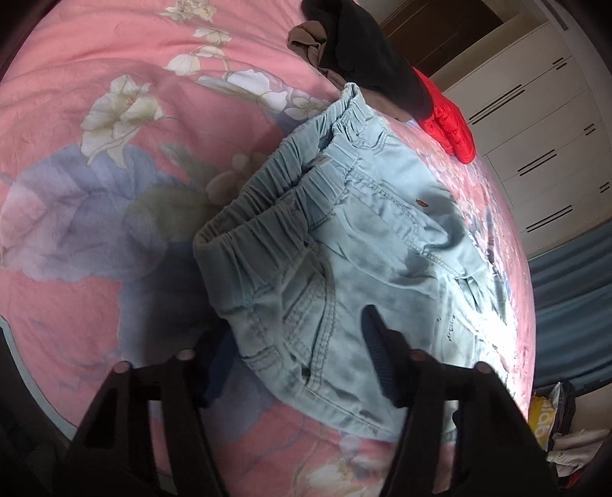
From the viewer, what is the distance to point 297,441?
0.095 m

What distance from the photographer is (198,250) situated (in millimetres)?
93

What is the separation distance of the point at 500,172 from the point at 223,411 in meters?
2.911

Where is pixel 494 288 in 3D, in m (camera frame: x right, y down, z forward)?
(0.373, 0.078, 0.349)

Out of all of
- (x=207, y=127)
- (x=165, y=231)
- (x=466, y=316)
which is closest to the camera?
(x=165, y=231)

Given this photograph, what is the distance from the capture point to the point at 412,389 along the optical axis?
2.45 inches

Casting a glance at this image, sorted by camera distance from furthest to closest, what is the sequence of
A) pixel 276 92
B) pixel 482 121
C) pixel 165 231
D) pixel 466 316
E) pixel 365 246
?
pixel 482 121 > pixel 466 316 > pixel 276 92 > pixel 365 246 > pixel 165 231

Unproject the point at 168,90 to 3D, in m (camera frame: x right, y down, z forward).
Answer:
(-0.105, -0.121, 0.124)

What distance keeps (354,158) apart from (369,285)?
0.110m

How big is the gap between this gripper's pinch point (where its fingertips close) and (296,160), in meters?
0.095

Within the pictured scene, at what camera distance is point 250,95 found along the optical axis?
17.3cm

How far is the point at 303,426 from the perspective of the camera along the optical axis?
3.93 inches

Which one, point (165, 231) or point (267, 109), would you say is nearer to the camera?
point (165, 231)

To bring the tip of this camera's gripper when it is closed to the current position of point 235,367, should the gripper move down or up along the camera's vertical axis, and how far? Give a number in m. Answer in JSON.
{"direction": "down", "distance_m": 0.021}

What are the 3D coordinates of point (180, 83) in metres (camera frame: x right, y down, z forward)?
(-0.100, -0.132, 0.131)

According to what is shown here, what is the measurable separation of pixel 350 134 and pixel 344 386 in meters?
0.200

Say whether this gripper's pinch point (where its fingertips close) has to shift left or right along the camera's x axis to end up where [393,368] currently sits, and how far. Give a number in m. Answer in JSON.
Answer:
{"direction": "right", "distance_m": 0.031}

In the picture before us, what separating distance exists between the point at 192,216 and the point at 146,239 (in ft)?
0.095

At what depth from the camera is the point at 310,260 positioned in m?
0.139

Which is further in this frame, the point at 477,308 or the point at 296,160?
the point at 477,308

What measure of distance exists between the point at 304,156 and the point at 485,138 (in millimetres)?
2617

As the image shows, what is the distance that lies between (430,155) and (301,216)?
36.0 centimetres

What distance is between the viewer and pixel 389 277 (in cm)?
17.7

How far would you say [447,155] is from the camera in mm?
475

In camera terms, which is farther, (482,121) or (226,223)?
(482,121)

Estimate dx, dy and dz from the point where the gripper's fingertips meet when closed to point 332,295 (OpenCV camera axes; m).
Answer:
(0.016, -0.006, 0.010)

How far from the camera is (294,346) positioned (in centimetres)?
11.3
